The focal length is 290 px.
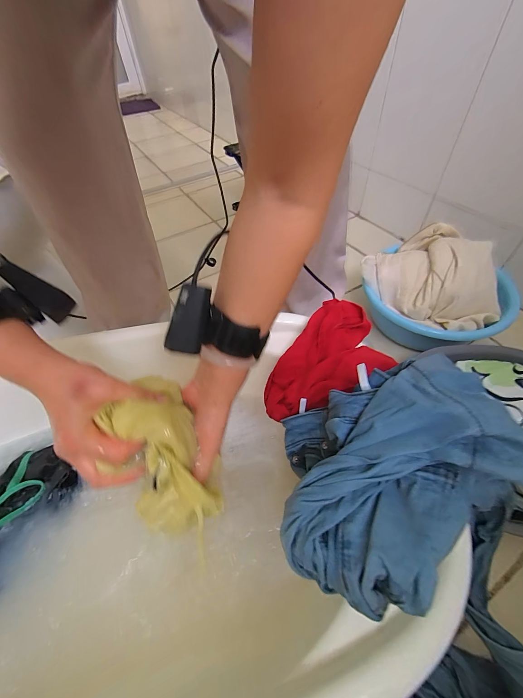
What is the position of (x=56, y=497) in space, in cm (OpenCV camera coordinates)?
(-31.1, 22.5, 43.3)

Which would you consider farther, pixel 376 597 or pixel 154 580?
pixel 154 580

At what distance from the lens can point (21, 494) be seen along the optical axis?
43.7cm

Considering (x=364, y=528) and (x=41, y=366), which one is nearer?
(x=364, y=528)

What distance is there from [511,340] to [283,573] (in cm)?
82.3

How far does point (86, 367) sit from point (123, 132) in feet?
1.428

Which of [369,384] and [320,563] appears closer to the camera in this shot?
[320,563]

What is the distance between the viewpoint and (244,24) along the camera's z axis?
0.335 meters

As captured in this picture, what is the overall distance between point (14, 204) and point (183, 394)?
47.5cm

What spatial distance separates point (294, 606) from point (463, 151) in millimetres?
975

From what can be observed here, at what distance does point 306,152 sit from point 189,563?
0.487m

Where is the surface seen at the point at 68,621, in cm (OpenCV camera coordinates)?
(-23.9, 33.7, 35.3)

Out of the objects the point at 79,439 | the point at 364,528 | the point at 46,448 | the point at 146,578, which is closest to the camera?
the point at 364,528

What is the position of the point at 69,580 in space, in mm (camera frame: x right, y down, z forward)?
(-254, 306, 378)

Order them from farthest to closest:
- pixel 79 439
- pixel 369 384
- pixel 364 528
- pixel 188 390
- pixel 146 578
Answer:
1. pixel 146 578
2. pixel 188 390
3. pixel 369 384
4. pixel 79 439
5. pixel 364 528

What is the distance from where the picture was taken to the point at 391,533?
214 millimetres

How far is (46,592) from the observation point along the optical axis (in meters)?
0.371

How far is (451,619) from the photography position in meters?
0.236

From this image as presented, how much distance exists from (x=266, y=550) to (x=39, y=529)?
0.325m

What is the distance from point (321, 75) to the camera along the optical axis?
0.515ft

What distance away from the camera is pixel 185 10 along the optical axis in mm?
1627

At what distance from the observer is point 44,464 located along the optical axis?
455mm

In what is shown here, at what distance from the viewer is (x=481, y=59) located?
604 mm
